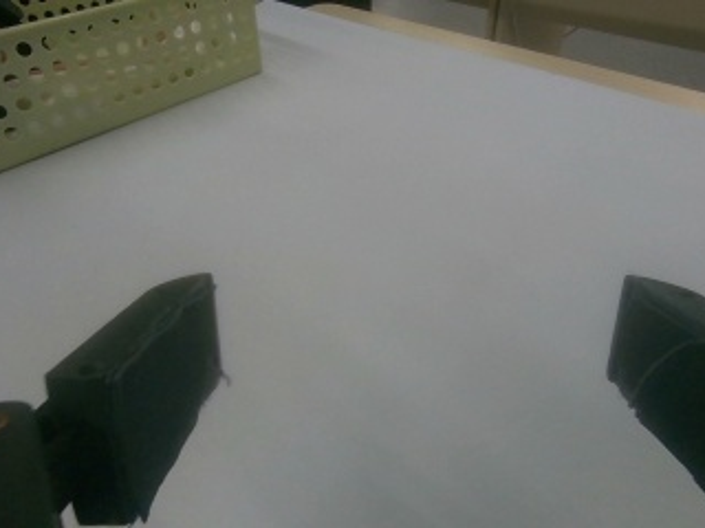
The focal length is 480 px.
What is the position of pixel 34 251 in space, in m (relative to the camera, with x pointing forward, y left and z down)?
(0.265, 0.174, -0.007)

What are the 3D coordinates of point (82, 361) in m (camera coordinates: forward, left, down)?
(0.065, 0.036, 0.013)

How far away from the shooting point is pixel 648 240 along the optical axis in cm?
24.8

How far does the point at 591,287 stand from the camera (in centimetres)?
22.6

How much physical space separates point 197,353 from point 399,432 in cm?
11.3

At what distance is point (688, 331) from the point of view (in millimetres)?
75

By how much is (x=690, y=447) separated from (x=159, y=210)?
0.280 m

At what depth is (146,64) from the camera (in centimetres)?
36.4

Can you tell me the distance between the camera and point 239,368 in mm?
202

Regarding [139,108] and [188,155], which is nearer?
[188,155]

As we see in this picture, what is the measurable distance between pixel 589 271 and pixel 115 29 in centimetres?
34.4

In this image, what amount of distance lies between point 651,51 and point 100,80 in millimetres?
1830

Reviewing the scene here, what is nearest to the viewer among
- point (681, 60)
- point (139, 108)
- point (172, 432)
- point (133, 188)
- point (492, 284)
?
point (172, 432)

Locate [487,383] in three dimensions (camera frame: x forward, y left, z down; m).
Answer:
(0.190, -0.055, 0.048)

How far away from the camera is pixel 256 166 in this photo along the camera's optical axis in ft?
1.049

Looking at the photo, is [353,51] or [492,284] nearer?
[492,284]

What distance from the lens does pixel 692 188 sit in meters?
0.280

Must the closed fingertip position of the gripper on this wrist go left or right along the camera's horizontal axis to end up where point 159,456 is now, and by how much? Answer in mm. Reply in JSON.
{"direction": "left", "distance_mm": 42}

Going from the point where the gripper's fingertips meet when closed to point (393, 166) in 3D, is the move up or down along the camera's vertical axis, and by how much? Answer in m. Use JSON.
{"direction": "up", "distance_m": 0.073}

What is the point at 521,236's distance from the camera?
25.5 cm

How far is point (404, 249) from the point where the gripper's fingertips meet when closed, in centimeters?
14.1

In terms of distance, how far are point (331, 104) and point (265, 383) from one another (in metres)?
0.260

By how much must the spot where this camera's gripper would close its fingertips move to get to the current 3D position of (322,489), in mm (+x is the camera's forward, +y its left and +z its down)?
(52, 23, 69)

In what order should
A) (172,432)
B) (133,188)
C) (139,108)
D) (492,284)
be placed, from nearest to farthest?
(172,432)
(492,284)
(133,188)
(139,108)

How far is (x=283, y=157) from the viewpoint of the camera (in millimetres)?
326

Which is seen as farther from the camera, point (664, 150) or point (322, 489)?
point (664, 150)

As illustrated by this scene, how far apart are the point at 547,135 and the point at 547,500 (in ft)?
0.844
